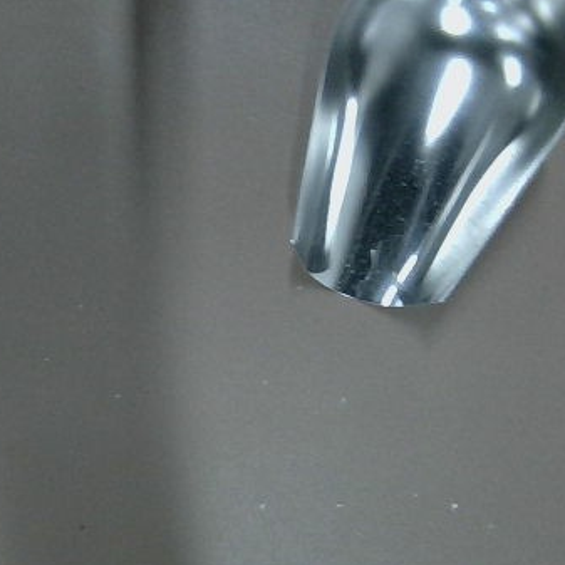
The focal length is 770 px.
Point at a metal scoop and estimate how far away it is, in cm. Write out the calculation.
Pixel: (453, 84)
Opposite edges: (323, 75), (555, 138)
Size in the image = sqrt((555 - 323)**2 + (138 - 75)**2) = 240 px
Actual size ~ 9.3 cm
Distance from the camera = focal length * actual size / size in the image = 770 * 9.3 / 240 = 29.8 cm
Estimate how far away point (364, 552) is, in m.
0.35
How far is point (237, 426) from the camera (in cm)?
34.9
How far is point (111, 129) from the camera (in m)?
0.34
